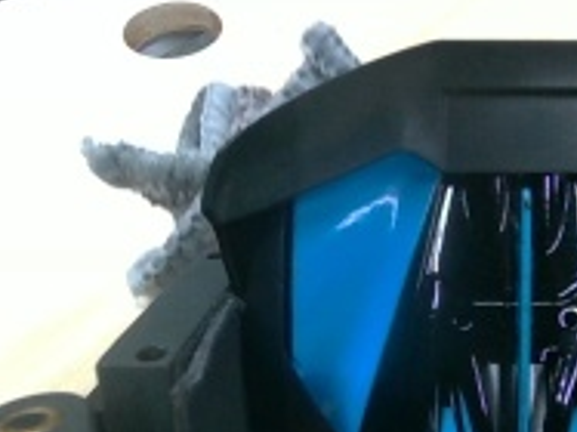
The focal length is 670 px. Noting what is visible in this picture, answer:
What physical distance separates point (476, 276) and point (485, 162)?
11 mm

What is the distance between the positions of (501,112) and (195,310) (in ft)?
0.124

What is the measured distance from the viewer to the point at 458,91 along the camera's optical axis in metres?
0.063

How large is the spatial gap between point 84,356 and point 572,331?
0.214 meters

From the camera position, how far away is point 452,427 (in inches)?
2.62

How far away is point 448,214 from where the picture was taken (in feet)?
0.214

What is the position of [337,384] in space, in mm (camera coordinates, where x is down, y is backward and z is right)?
(18, -70, 5)

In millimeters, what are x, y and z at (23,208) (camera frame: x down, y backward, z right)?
(-3, -297, -103)

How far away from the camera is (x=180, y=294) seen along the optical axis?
79 millimetres

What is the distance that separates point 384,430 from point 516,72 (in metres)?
0.039

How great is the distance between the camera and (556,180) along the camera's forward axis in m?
0.063

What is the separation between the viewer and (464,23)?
35.7 cm

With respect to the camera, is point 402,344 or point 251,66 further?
point 251,66

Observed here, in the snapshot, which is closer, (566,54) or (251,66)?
(566,54)

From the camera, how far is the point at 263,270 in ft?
0.235

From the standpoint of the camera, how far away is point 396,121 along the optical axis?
65 millimetres

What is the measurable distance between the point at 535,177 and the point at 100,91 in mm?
302

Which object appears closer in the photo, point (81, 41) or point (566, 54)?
point (566, 54)

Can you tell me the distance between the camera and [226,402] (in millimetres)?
73

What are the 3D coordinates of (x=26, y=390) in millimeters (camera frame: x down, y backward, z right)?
(58, -244, -85)
